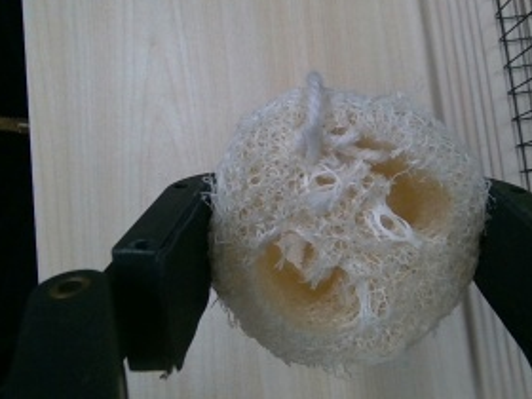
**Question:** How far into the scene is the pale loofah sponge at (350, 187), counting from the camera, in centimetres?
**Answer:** 7cm

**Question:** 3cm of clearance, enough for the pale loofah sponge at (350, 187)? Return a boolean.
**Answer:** false

